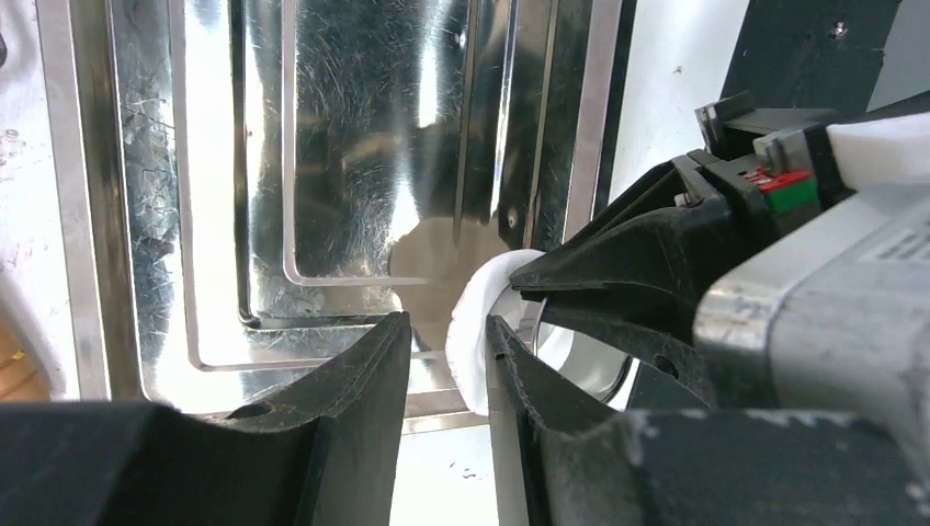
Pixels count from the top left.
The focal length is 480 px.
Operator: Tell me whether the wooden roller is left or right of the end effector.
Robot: With the gripper as reference, the wooden roller sits to the left.
